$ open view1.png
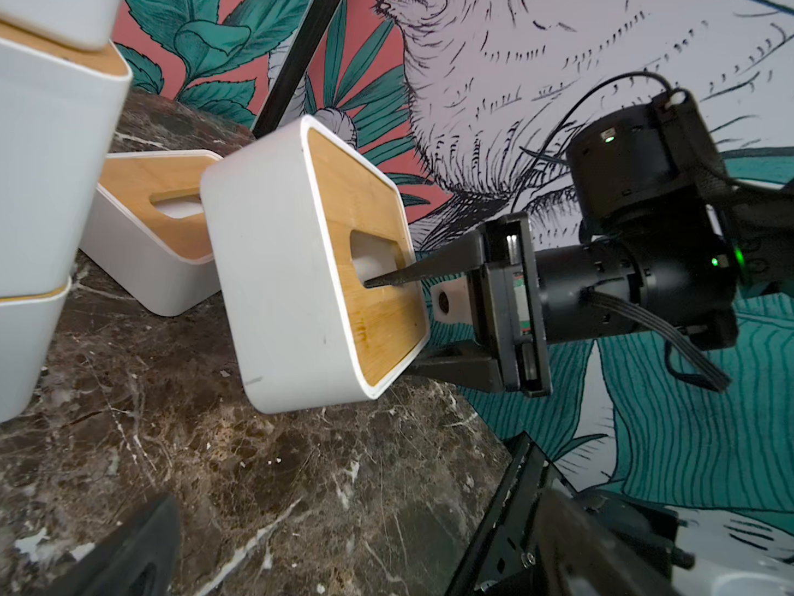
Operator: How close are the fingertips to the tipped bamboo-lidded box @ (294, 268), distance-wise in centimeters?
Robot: roughly 9.0 cm
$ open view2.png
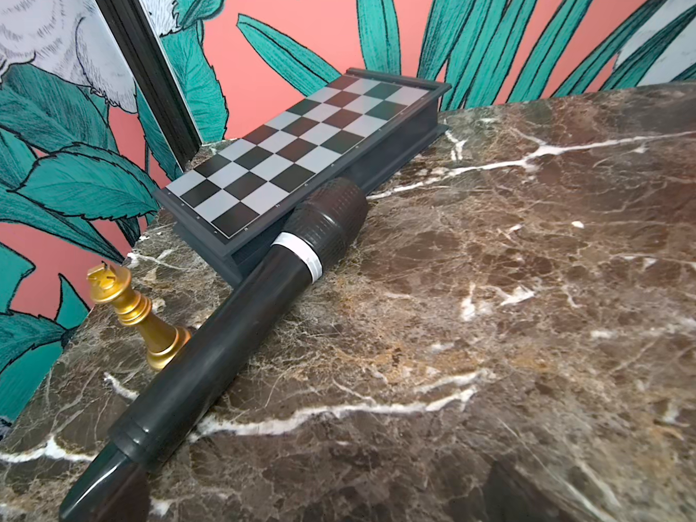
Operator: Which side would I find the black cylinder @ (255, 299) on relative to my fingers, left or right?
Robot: left
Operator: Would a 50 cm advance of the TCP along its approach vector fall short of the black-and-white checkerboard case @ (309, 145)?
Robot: nope
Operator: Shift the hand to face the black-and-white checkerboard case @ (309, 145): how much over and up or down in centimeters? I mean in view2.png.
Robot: left 0.3 cm, then up 5.4 cm
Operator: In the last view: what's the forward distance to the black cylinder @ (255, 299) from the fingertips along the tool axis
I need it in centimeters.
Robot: roughly 11.2 cm
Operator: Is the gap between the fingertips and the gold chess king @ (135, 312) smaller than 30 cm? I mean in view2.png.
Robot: yep
